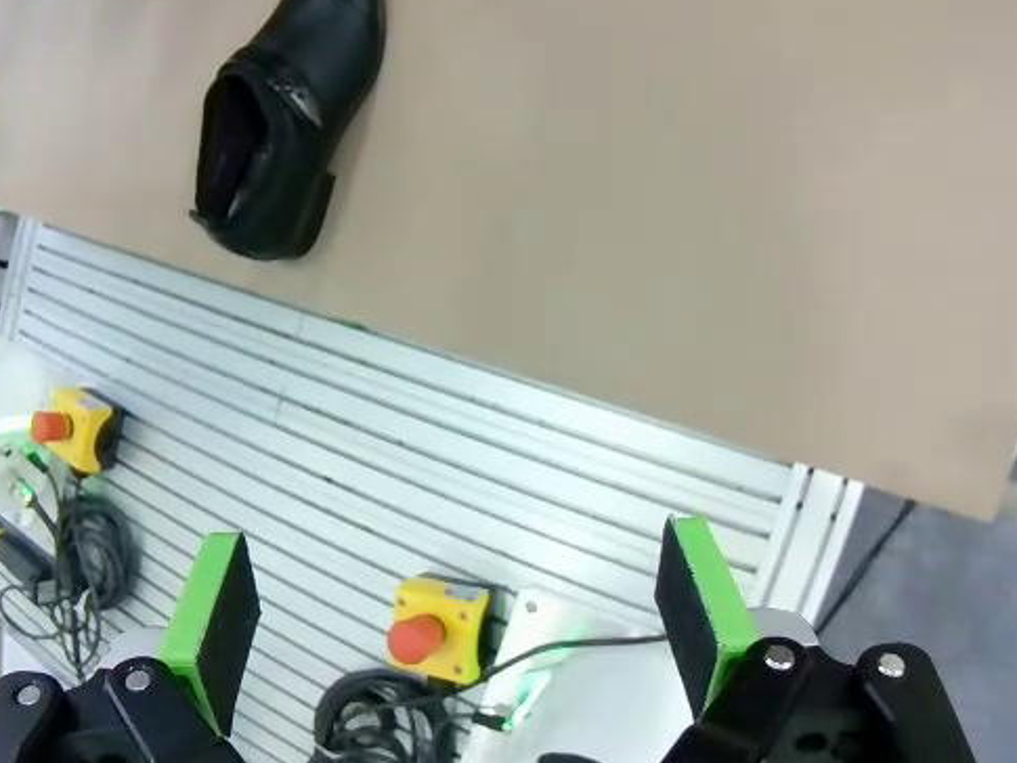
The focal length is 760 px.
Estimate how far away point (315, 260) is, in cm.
57.6
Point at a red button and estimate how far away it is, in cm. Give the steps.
Pixel: (418, 636)
Opposite edges: (388, 639), (445, 639)
Apparent size = 445 - 388 = 57 px
True size ≈ 4.5 cm
Distance = focal length * true size / apparent size = 760 * 4.5 / 57 = 60.0 cm
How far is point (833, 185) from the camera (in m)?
0.423
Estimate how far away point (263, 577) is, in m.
0.752
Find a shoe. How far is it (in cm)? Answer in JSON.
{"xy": [284, 101], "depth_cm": 50.1}
